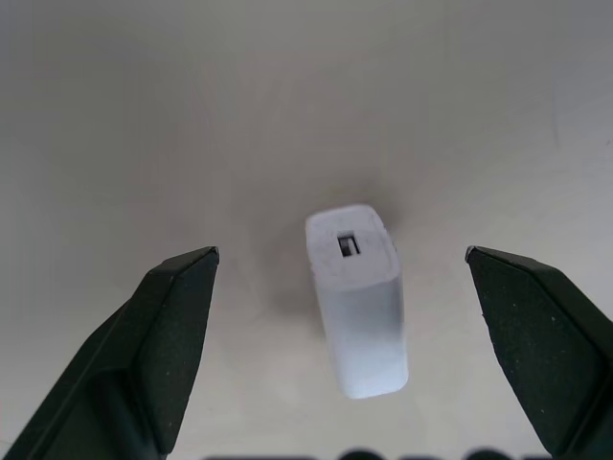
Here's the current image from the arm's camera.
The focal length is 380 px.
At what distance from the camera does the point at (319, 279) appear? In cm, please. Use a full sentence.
The camera sees the point at (319, 279) at a depth of 9.7 cm.
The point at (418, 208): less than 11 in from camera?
yes
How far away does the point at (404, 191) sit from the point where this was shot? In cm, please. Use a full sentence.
The point at (404, 191) sits 11.6 cm from the camera.
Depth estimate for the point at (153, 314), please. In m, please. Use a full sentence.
The point at (153, 314) lies at roughly 0.065 m from the camera.
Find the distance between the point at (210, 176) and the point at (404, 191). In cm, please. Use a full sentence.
A string stretched from the point at (210, 176) to the point at (404, 191) would measure 5.8 cm.
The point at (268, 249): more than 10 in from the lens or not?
no
